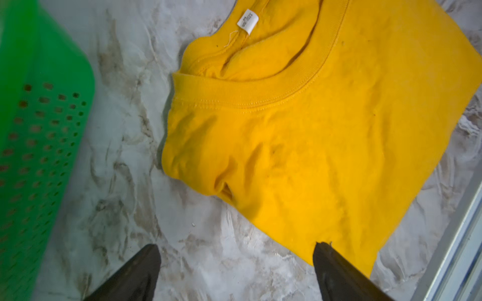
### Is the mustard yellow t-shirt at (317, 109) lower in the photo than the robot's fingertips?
no

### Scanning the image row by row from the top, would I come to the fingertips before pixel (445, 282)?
yes

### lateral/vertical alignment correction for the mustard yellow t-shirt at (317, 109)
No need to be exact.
73 mm right, then 53 mm up

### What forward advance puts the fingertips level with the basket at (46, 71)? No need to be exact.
33 mm

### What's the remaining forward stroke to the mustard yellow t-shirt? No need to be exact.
95 mm

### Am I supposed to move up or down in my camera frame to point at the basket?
up

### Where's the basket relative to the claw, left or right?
left

